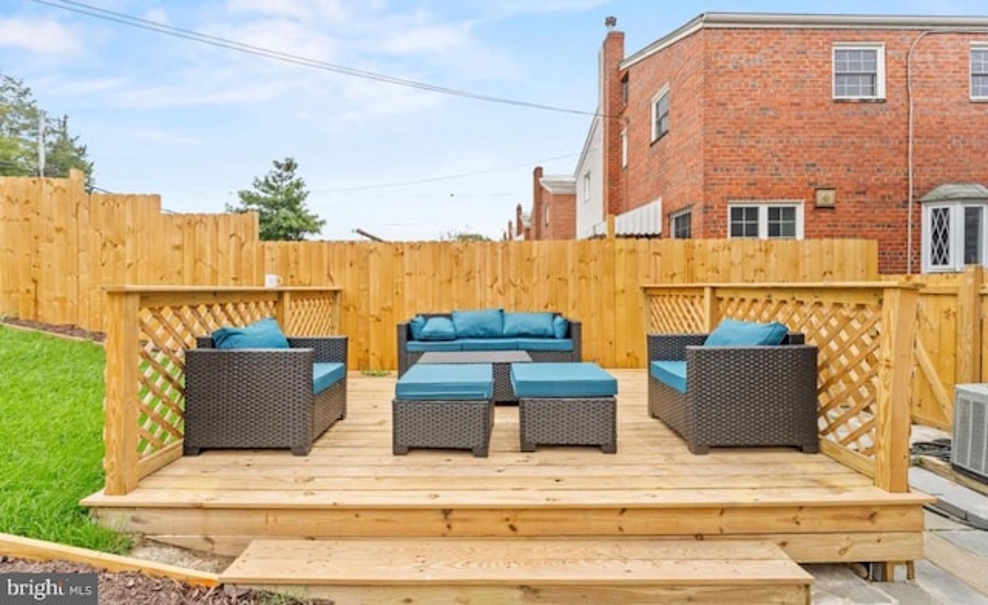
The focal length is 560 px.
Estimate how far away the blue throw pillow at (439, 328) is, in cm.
573.8
